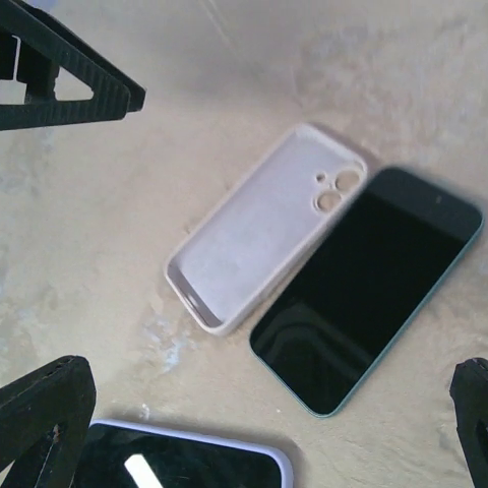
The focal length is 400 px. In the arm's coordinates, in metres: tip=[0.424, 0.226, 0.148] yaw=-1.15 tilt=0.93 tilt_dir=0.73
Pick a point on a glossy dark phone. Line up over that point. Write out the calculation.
Glossy dark phone: at (123, 456)
Where the gripper would land: (371, 400)
Offset right in the picture ≈ -0.156 m
Offset up in the picture ≈ -0.033 m
Picture right, in the arm's axes = (cos(yaw), sin(yaw)) = (cos(-1.15), sin(-1.15)) = (0.408, -0.913)
Picture up, in the arm's axes = (-sin(yaw), cos(yaw)) = (0.913, 0.408)
Move = offset right · picture right + offset up · picture up = -0.156 · (0.408, -0.913) + (-0.033) · (0.913, 0.408) = (-0.094, 0.129) m
Target = tip + move = (0.424, 0.226) + (-0.094, 0.129) = (0.330, 0.355) m
Distance to move = √((-0.094)² + 0.129²) = 0.160 m
Lined up before the move (within 0.02 m)? 0.160 ≥ 0.02, so no
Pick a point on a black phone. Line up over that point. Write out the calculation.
Black phone: at (399, 238)
Where the gripper would land: (371, 400)
Offset right in the picture ≈ 0.026 m
Offset up in the picture ≈ 0.087 m
Picture right, in the arm's axes = (cos(yaw), sin(yaw)) = (cos(-1.15), sin(-1.15)) = (0.408, -0.913)
Picture up, in the arm's axes = (-sin(yaw), cos(yaw)) = (0.913, 0.408)
Move = offset right · picture right + offset up · picture up = 0.026 · (0.408, -0.913) + 0.087 · (0.913, 0.408) = (0.090, 0.012) m
Target = tip + move = (0.424, 0.226) + (0.090, 0.012) = (0.514, 0.238) m
Distance to move = √(0.090² + 0.012²) = 0.091 m
Lined up before the move (within 0.02 m)? 0.091 ≥ 0.02, so no
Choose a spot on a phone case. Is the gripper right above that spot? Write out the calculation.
Phone case: at (230, 264)
Where the gripper would land: (371, 400)
Offset right in the picture ≈ -0.090 m
Offset up in the picture ≈ 0.091 m
Picture right, in the arm's axes = (cos(yaw), sin(yaw)) = (cos(-1.15), sin(-1.15)) = (0.408, -0.913)
Picture up, in the arm's axes = (-sin(yaw), cos(yaw)) = (0.913, 0.408)
Move = offset right · picture right + offset up · picture up = -0.090 · (0.408, -0.913) + 0.091 · (0.913, 0.408) = (0.046, 0.119) m
Target = tip + move = (0.424, 0.226) + (0.046, 0.119) = (0.470, 0.345) m
Distance to move = √(0.046² + 0.119²) = 0.128 m
Lined up (within 0.02 m)? 0.128 ≥ 0.02, so no
